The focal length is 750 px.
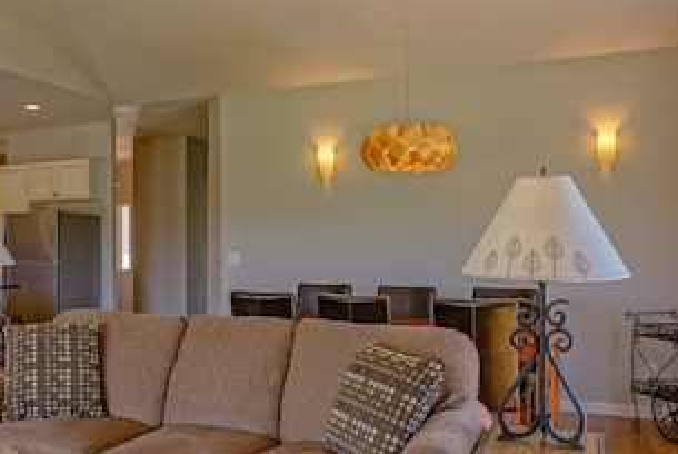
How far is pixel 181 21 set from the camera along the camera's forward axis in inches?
214

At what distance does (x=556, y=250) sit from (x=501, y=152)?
3.69 m

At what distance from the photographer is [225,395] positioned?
292 centimetres

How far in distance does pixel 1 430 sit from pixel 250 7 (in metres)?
3.52

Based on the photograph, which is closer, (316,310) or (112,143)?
(316,310)

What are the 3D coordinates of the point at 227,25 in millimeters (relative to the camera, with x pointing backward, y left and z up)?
(-5490, 828, 1468)

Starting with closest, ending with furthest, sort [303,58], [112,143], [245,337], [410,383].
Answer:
[410,383] → [245,337] → [303,58] → [112,143]

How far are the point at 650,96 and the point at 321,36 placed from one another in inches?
90.0

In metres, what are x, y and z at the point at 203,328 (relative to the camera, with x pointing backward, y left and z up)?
(-3.12, 0.58, -0.43)

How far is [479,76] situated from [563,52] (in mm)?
599

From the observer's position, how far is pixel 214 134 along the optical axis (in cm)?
679

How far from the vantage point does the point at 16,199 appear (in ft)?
25.3

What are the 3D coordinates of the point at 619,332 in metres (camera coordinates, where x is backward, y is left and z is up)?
(-5.71, -1.91, -0.75)

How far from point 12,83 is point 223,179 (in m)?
1.97

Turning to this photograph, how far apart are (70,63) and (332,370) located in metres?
4.37

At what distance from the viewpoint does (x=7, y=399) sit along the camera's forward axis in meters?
2.84

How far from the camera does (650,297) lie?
5662 mm

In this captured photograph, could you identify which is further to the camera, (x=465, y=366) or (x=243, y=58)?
(x=243, y=58)

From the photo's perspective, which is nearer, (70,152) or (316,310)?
(316,310)

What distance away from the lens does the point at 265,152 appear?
6.55 meters

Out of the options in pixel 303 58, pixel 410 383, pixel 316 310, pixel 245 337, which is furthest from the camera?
pixel 303 58

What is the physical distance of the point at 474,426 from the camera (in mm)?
2550

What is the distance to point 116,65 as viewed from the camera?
617cm
